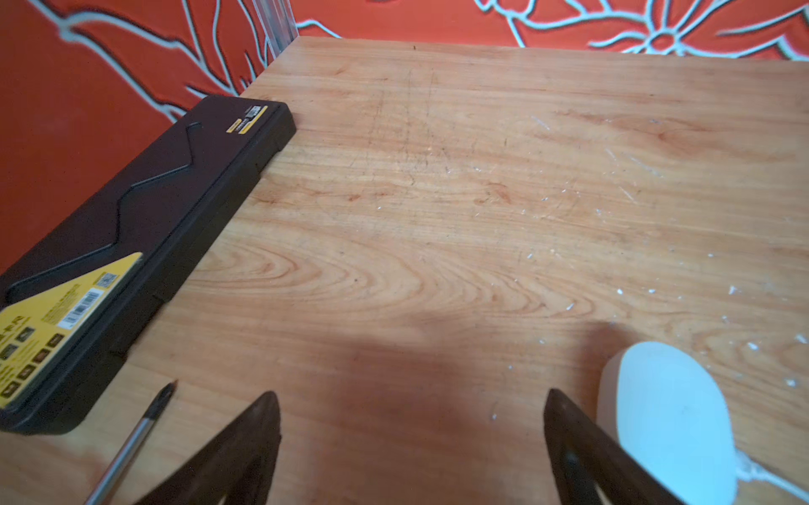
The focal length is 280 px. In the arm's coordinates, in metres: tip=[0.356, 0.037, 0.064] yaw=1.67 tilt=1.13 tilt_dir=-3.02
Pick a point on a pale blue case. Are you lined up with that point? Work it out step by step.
Pale blue case: at (664, 419)
Where the gripper would land if lowered straight down: (414, 426)
Offset right in the picture: about 0.104 m
Offset up in the picture: about 0.000 m
Picture right, in the arm's axes = (cos(yaw), sin(yaw)) = (cos(1.67), sin(1.67)) = (-0.099, 0.995)
Picture up, in the arm's axes = (-sin(yaw), cos(yaw)) = (-0.995, -0.099)
Move = offset right * picture right + offset up * picture up = 0.104 * (-0.099, 0.995) + 0.000 * (-0.995, -0.099) = (-0.010, 0.103) m
Target = tip + move = (0.356, 0.037) + (-0.010, 0.103) = (0.346, 0.140) m
Length of the move = sqrt((-0.010)^2 + 0.103^2) = 0.103 m
Lined up (within 0.02 m)? 0.103 >= 0.02, so no
